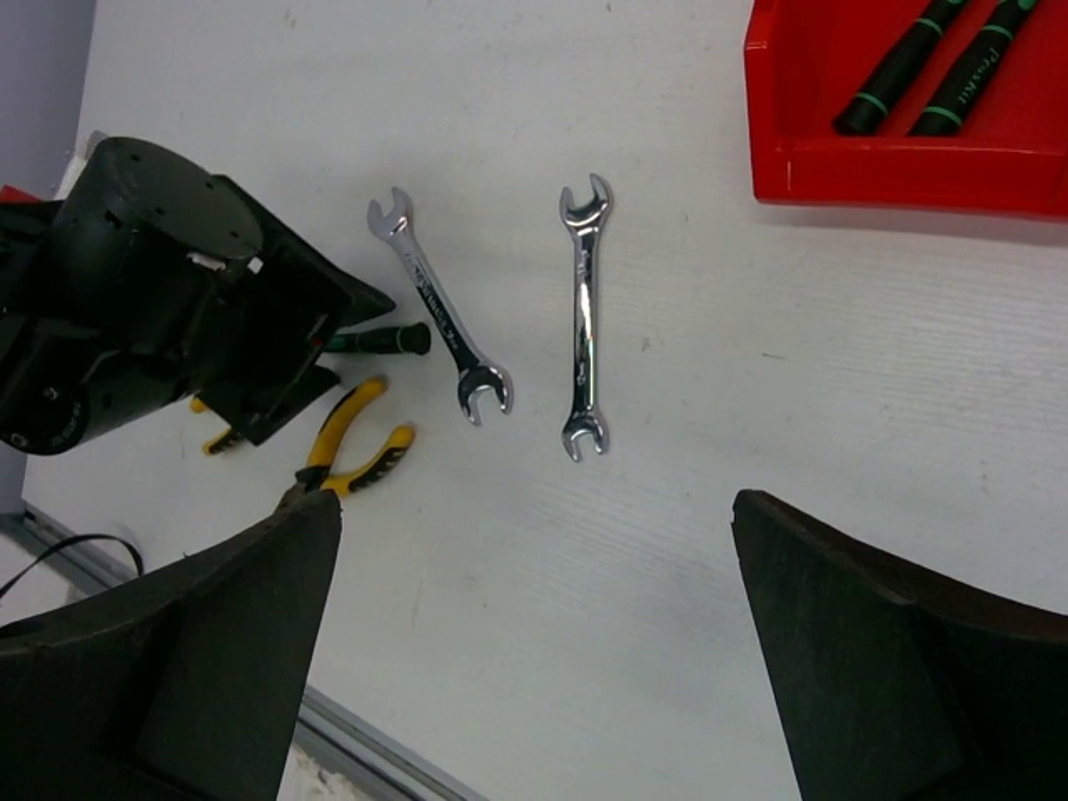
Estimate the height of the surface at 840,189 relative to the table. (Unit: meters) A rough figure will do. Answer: 0.03
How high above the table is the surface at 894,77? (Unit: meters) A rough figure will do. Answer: 0.02
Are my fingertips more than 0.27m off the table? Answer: no
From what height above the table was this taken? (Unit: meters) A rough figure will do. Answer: 0.31
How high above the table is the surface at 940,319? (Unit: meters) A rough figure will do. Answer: 0.00
